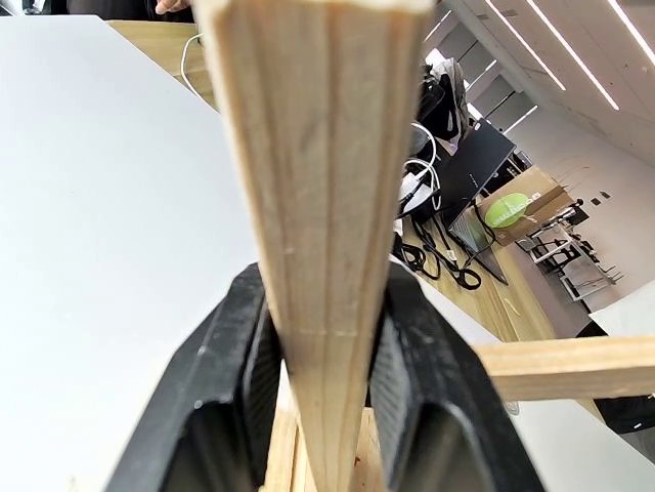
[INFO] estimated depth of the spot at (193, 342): 6.0cm
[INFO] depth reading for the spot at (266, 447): 7.1cm
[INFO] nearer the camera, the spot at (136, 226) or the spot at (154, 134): The spot at (136, 226)
